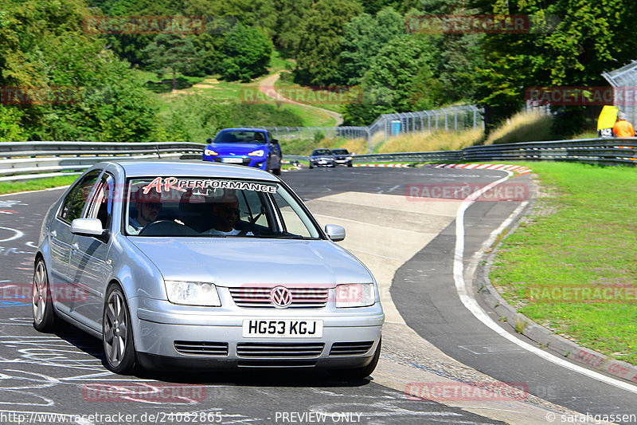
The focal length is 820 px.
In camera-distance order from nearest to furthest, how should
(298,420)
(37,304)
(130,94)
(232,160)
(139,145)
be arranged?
(298,420)
(37,304)
(232,160)
(139,145)
(130,94)

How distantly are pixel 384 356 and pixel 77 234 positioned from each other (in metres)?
3.45

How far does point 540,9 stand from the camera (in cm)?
4447

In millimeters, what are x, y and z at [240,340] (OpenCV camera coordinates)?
(-531, 871, 5621)

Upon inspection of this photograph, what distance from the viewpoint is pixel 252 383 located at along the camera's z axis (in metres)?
6.03

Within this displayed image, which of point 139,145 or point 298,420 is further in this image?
point 139,145

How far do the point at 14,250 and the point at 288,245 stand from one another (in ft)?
24.4

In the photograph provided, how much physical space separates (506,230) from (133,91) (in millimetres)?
28092

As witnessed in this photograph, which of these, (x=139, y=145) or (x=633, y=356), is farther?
(x=139, y=145)

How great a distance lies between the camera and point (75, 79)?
133 feet

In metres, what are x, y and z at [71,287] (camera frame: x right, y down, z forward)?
(-2.13, 0.64, 7.07)

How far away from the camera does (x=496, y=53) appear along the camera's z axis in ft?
161

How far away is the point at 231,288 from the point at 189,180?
1756 millimetres

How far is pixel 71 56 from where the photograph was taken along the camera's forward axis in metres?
41.2

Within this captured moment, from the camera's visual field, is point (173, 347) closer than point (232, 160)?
Yes

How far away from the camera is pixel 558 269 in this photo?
44.3ft

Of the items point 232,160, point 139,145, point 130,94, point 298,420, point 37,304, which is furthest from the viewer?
point 130,94

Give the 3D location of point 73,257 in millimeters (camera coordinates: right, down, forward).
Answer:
(-2112, 385, 7090)

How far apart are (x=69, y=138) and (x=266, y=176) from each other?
32.2m

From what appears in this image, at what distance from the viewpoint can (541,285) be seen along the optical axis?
12.5 meters

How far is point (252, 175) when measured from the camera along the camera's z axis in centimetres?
756

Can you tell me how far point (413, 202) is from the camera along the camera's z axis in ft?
73.7

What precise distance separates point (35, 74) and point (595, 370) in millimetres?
32326
